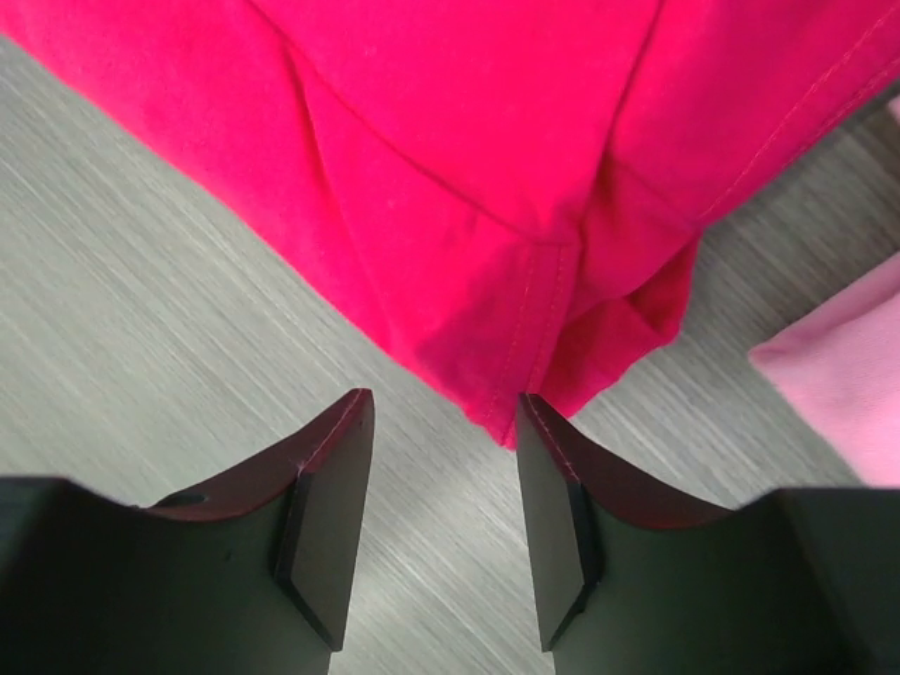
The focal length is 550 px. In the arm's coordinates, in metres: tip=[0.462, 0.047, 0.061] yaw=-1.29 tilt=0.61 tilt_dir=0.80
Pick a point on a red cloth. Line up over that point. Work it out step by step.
Red cloth: at (495, 179)
Going straight down, the gripper lands at: (463, 376)
Error right in the picture ≈ 0.007 m
Error up in the picture ≈ 0.057 m
Picture right, in the arm's axes = (cos(yaw), sin(yaw)) = (cos(-1.29), sin(-1.29)) = (0.277, -0.961)
Picture up, in the arm's axes = (-sin(yaw), cos(yaw)) = (0.961, 0.277)
Move = error right × picture right + error up × picture up = 0.007 × (0.277, -0.961) + 0.057 × (0.961, 0.277) = (0.057, 0.009) m
New position = tip + move = (0.462, 0.047) + (0.057, 0.009) = (0.519, 0.056) m
Length of the move = √(0.057² + 0.009²) = 0.058 m
Already lined up (within 0.02 m)? 0.058 ≥ 0.02, so no
